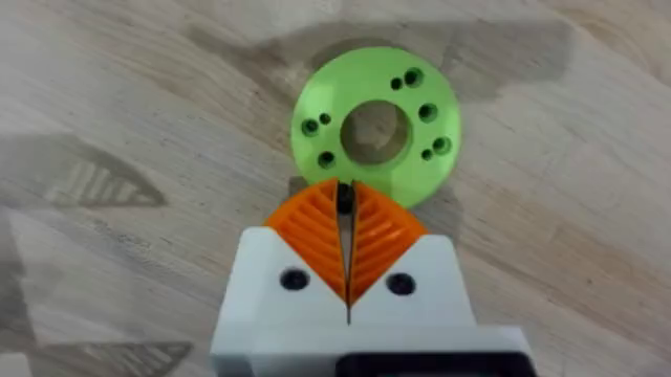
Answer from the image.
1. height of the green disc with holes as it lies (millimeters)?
20
